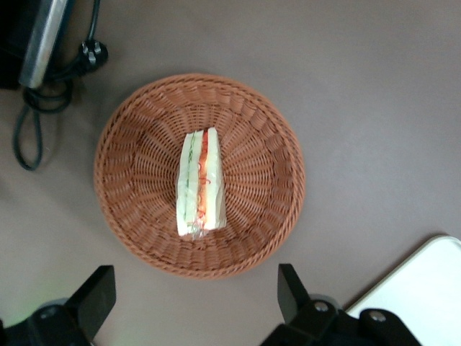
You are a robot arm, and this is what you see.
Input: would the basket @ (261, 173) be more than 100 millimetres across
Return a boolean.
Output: True
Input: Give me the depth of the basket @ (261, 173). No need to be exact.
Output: 42 centimetres.
